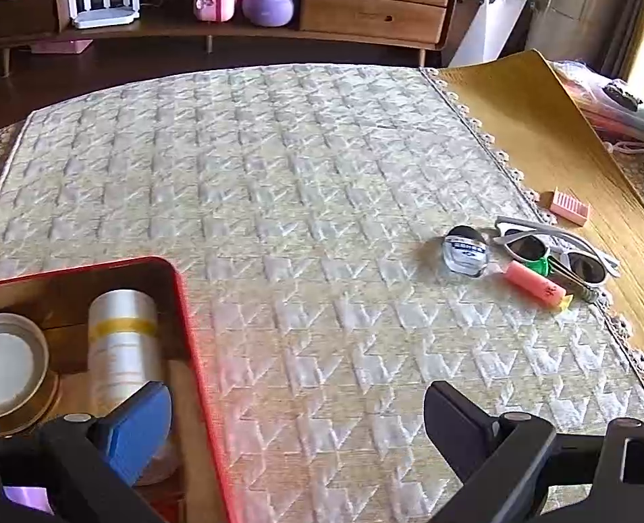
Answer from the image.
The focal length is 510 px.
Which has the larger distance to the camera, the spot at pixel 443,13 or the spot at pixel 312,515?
The spot at pixel 443,13.
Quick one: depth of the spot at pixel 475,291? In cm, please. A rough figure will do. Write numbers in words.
Thirty-nine centimetres.
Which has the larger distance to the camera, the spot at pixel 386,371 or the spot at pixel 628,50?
The spot at pixel 628,50.
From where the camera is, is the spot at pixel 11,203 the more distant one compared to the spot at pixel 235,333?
Yes.
